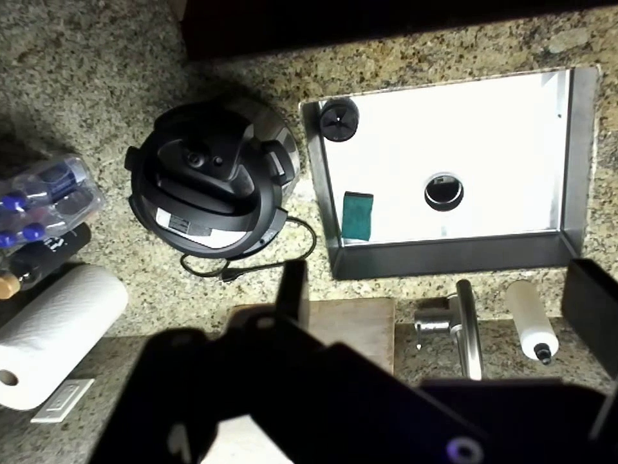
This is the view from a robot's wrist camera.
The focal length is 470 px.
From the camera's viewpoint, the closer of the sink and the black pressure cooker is the black pressure cooker.
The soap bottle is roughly 6cm across.
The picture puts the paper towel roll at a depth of 89cm.
